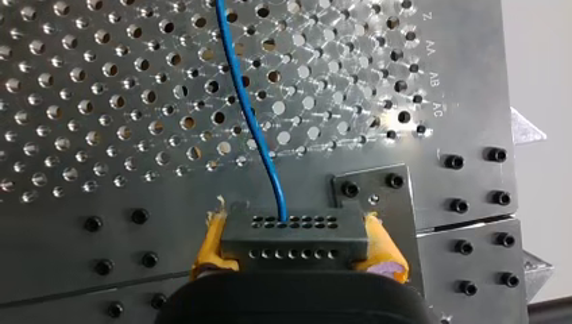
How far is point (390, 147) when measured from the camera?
0.272 metres

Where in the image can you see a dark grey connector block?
(293, 236)

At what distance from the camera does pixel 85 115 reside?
0.258 metres

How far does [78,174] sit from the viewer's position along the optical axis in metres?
0.263

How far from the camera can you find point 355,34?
25.9 cm

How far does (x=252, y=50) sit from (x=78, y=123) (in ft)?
0.394

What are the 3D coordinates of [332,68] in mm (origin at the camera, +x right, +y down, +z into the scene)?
(29, -68, 263)

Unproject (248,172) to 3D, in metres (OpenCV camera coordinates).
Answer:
(-0.026, -0.001, 0.269)

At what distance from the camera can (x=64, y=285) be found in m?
0.274

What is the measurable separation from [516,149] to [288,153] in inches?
6.76

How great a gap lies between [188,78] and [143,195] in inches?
3.19

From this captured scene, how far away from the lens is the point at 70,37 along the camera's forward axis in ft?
0.825

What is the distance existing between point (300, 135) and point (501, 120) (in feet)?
0.443

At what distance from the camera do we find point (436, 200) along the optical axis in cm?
27.9

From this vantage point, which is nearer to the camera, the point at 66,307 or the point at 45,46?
the point at 45,46

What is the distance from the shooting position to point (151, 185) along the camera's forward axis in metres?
0.267

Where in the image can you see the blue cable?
(250, 115)

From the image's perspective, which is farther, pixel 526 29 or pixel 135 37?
pixel 526 29

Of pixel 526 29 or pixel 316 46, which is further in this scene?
pixel 526 29
